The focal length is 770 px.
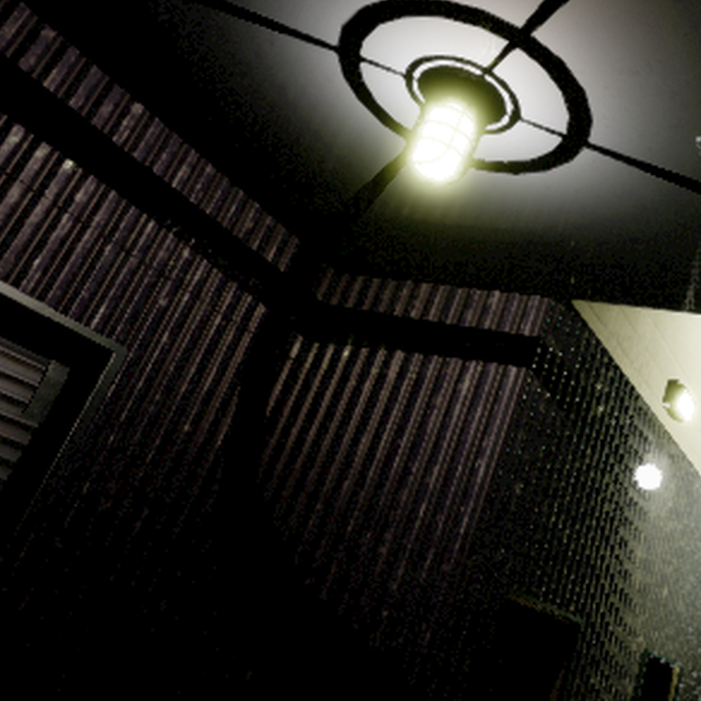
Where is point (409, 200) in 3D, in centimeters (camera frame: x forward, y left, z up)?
(468, -37, 94)

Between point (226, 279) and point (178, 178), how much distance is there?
2.66 feet

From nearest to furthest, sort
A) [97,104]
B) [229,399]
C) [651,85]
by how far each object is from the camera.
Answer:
[651,85] < [97,104] < [229,399]

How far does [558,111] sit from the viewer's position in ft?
10.6

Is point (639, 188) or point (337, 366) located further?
point (337, 366)

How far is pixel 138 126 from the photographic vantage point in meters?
4.94

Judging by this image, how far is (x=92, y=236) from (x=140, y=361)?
876mm

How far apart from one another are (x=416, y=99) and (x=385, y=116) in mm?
297

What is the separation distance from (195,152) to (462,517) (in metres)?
2.97

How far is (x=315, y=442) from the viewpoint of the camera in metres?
5.90

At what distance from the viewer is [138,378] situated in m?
5.28

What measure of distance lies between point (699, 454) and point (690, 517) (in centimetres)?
70

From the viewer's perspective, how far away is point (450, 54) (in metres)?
3.17

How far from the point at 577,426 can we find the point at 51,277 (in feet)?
12.3

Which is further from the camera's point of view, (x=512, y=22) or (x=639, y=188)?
(x=639, y=188)

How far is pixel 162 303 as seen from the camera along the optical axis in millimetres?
5306

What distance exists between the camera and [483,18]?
287 cm

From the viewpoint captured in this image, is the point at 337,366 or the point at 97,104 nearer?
the point at 97,104

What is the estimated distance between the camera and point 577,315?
5571mm

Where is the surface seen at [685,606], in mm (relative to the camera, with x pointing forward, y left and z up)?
(8751, -3853, -2894)

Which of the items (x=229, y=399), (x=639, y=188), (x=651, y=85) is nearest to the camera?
(x=651, y=85)

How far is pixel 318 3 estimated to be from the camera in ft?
10.6

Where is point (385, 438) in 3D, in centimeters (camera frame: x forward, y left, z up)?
(556, -28, -59)
